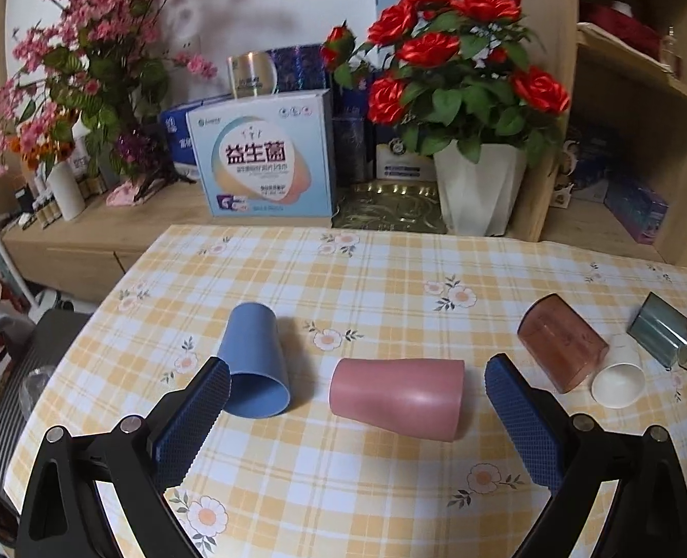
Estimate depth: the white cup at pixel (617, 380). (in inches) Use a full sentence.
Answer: The depth of the white cup at pixel (617, 380) is 9.1 inches.
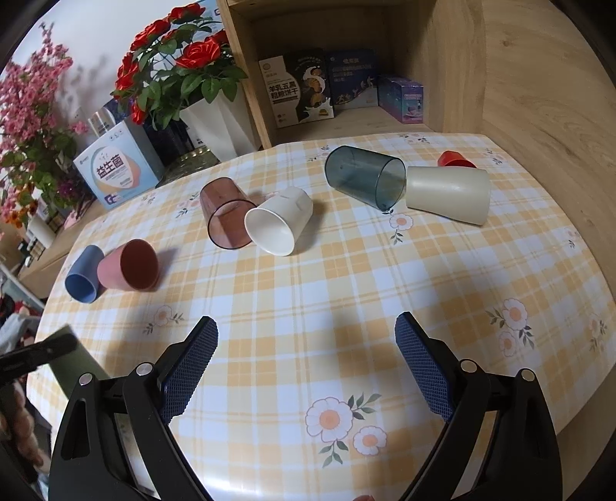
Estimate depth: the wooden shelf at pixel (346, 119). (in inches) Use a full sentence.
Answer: The depth of the wooden shelf at pixel (346, 119) is 23.3 inches.
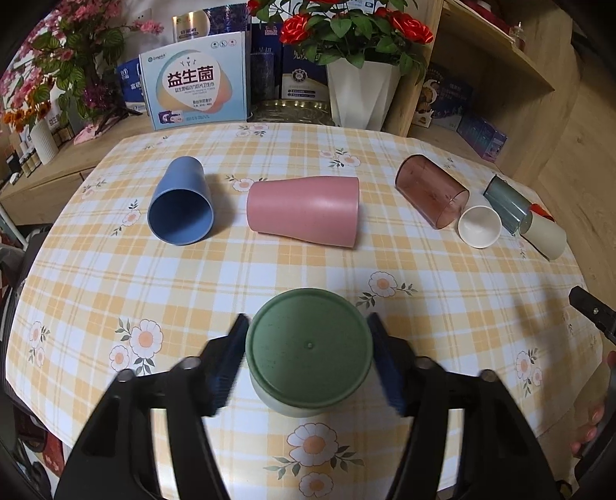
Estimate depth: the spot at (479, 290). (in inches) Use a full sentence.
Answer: The depth of the spot at (479, 290) is 9.3 inches.
